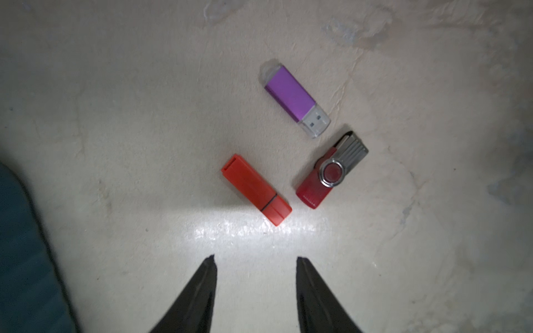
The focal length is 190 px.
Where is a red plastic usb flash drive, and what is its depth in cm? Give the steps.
Location: (239, 172)
Edges: (227, 161), (285, 217)
Size in the image = √((285 - 227)² + (217 - 161)²) = 81 px
Actual size ≈ 5.3 cm
Depth = focal length · actual size / size in the image = 190 · 5.3 / 81 = 12.4 cm
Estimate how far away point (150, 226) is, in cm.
13.1
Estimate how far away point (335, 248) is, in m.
0.142
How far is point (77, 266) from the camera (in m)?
0.132
